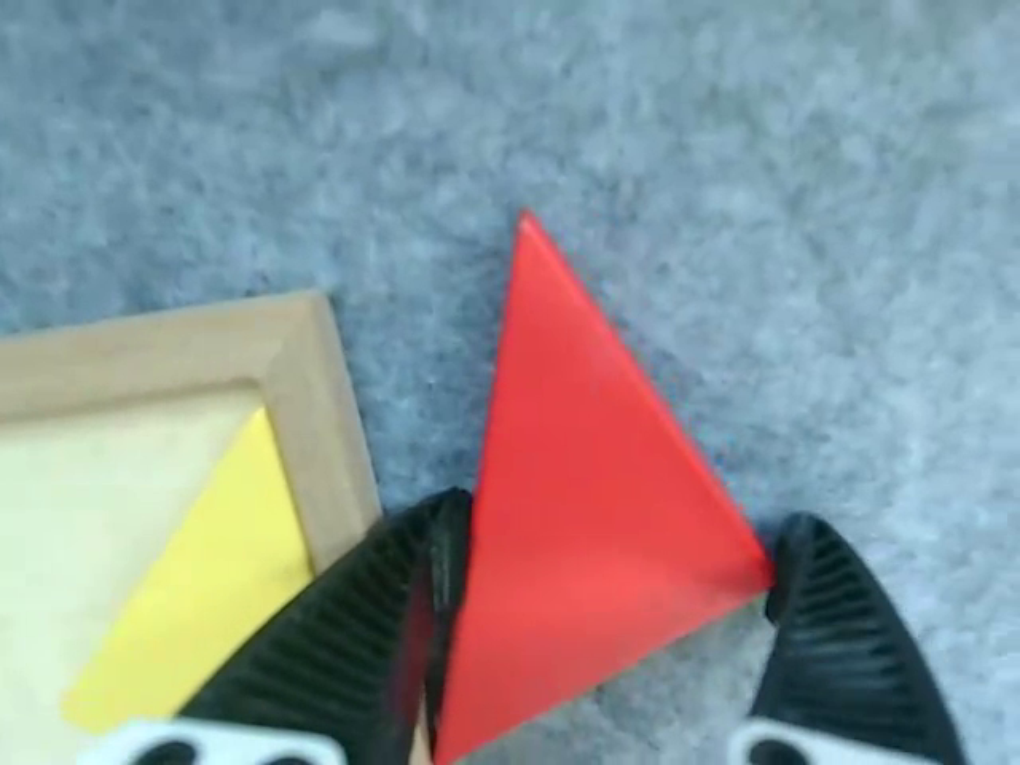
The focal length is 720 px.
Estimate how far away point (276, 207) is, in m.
0.10
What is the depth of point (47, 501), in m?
0.12
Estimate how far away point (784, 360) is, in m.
0.11
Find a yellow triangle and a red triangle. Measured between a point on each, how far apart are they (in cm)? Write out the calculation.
Yellow triangle: pixel (228, 569), depth ≈ 11.1 cm
Red triangle: pixel (611, 545), depth ≈ 10.7 cm
Offset across the image ≈ 5.8 cm
Depth offset = 11.1 − 10.7 = 0.4 cm
Total distance = √(offset across the image² + depth offset²) = √(5.8² + 0.4²) = 5.8 cm
